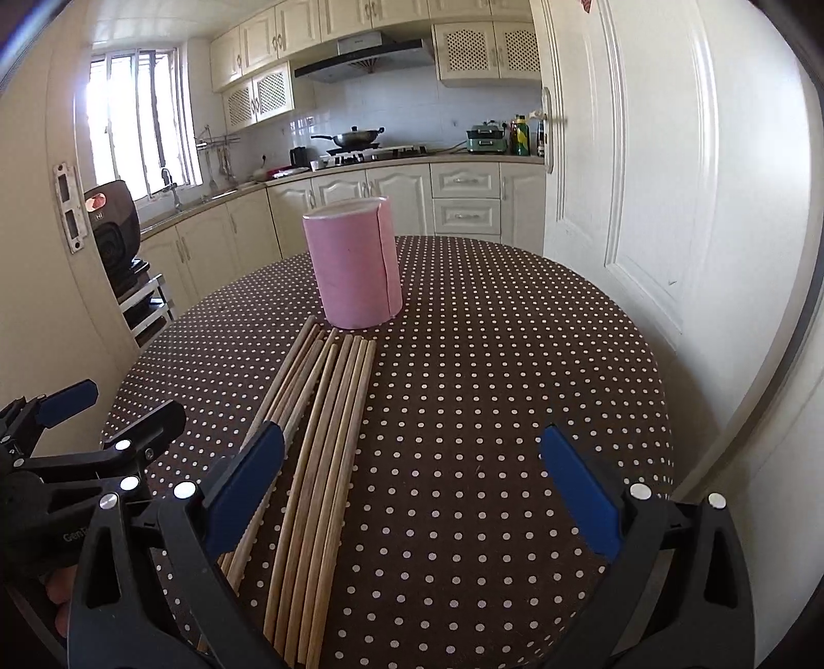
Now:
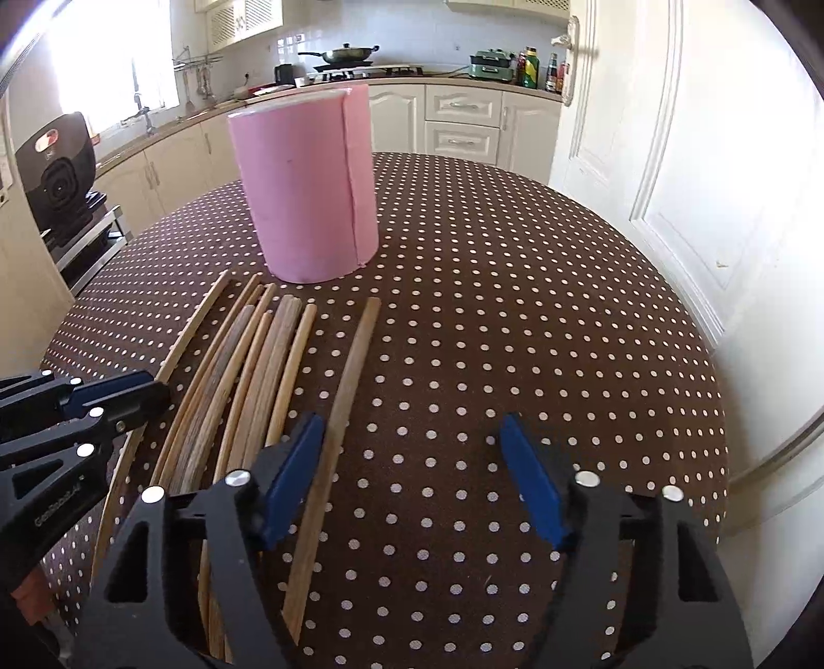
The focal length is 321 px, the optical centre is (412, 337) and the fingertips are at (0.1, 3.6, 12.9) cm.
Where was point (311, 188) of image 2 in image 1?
[362, 266]
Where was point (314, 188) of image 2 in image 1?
[364, 266]
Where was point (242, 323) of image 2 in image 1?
[314, 355]
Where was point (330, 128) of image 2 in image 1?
[371, 230]
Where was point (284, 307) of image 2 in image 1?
[349, 342]
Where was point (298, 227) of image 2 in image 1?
[354, 291]
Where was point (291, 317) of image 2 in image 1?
[358, 348]
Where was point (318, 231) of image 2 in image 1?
[366, 293]
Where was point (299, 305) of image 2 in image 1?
[363, 340]
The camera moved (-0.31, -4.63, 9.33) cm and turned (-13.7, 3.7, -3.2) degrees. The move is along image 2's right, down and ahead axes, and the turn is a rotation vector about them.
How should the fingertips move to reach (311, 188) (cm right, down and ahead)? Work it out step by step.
Match in image 1: (362, 266)
Lens distortion: too large to triangulate
Estimated depth ≈ 14.2 cm
Right of the camera ≈ -5.1 cm
Down from the camera ≈ -7.5 cm
From the fingertips = (right, down, depth) − fingertips = (-5.1, -7.5, 14.2) − (0.1, 3.6, 12.9) = (-5.2, -11.1, 1.3) cm
Is that point where the fingertips would close? no
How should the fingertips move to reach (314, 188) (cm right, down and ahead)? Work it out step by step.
Match in image 1: (364, 266)
Lens distortion: too large to triangulate
Estimated depth ≈ 14.3 cm
Right of the camera ≈ -4.9 cm
Down from the camera ≈ -7.5 cm
From the fingertips = (right, down, depth) − fingertips = (-4.9, -7.5, 14.3) − (0.1, 3.6, 12.9) = (-5.0, -11.1, 1.4) cm
Is that point where the fingertips would close? no
